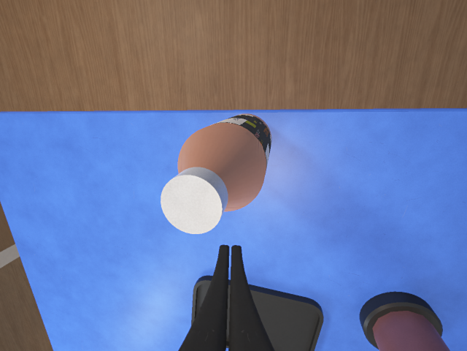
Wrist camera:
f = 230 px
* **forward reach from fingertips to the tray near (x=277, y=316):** 14.7cm.
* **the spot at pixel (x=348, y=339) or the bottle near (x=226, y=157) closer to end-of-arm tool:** The bottle near (x=226, y=157).
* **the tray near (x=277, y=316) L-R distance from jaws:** Right by 6.6cm.
